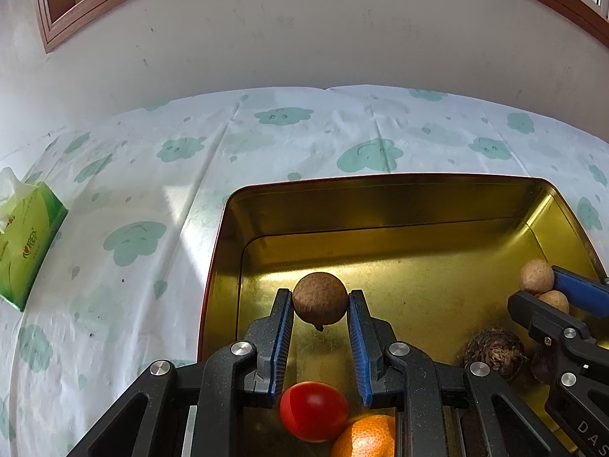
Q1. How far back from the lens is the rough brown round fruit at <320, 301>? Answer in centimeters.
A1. ~11.0 cm

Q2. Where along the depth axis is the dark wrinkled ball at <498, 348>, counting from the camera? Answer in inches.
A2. ~4.2 in

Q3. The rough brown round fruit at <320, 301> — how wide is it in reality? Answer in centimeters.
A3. ~2.4 cm

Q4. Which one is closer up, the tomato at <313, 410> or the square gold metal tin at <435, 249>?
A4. The tomato

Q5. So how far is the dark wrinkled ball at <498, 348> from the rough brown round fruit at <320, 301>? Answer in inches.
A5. ~3.9 in

